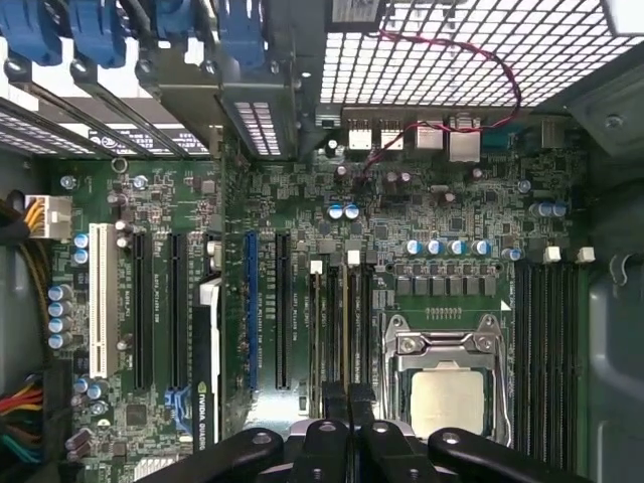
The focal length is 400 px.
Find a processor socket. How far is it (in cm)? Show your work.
Pixel: (444, 396)
Endpoints: (384, 381), (506, 379)
Apparent size = √((506 - 384)² + (381 - 379)²) = 122 px
Real size ≈ 7.3 cm
Depth = focal length × real size / apparent size = 400 × 7.3 / 122 = 23.9 cm
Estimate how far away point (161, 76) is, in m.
0.13
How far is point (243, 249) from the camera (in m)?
0.20
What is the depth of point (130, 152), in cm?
22.1
